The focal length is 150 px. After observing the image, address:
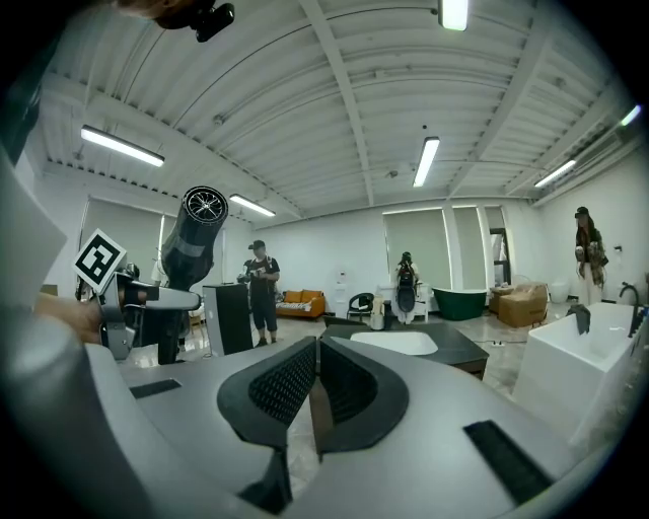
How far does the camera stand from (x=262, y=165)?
206.6cm

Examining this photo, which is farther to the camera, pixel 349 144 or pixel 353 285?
pixel 353 285

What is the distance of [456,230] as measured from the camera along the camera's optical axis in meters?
2.857

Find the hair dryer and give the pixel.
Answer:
(195, 238)

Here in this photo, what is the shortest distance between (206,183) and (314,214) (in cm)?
248.9

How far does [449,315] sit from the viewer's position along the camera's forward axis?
239.8 centimetres

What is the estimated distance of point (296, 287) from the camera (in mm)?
3955

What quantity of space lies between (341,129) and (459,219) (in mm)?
3374

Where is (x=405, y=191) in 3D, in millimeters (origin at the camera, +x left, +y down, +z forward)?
(-1833, -1540, 3007)

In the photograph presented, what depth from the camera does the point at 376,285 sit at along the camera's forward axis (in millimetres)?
3376

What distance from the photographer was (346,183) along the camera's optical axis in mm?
2748

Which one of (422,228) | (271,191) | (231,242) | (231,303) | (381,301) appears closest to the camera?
(381,301)

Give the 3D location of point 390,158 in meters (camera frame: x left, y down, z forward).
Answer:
(-1.048, -1.563, 1.993)

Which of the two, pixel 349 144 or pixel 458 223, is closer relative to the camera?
pixel 349 144

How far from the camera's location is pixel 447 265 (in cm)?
298.1

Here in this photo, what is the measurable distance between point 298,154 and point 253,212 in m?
2.356

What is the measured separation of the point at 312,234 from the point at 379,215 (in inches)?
68.52

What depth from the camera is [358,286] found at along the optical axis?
3491 millimetres
